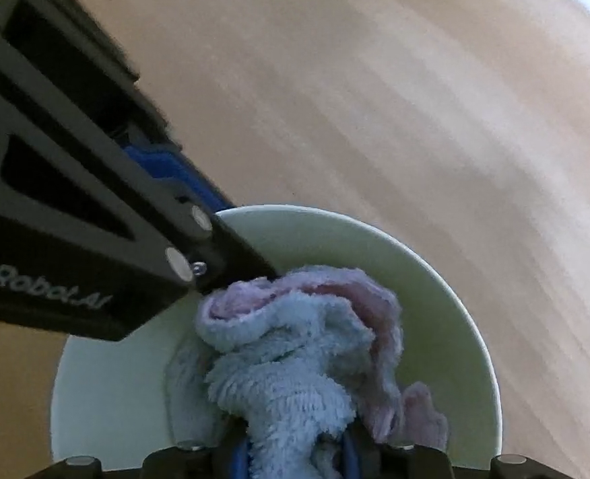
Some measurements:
Operator: Please identify which of the spot at pixel column 240, row 455 and the spot at pixel column 465, row 60 is nearest the camera.
a) the spot at pixel column 465, row 60
b) the spot at pixel column 240, row 455
Robot: b)
Operator: Depth comparison between the spot at pixel column 554, row 137 and the spot at pixel column 9, row 469: which is farther?
a) the spot at pixel column 554, row 137
b) the spot at pixel column 9, row 469
Robot: a)
Operator: Determine whether the spot at pixel column 252, row 377 or the spot at pixel column 494, row 309 is closer to the camera.
a) the spot at pixel column 252, row 377
b) the spot at pixel column 494, row 309
Robot: a)
Operator: camera to the spot at pixel column 242, row 457 distance pls
a) 102 millimetres
b) 216 millimetres
c) 48 millimetres
d) 461 millimetres
Robot: a)
Operator: How long would a straight line from the spot at pixel column 252, row 377 to the spot at pixel column 465, row 60 be?
a) 299 millimetres
b) 132 millimetres
c) 451 millimetres
d) 199 millimetres
Robot: d)
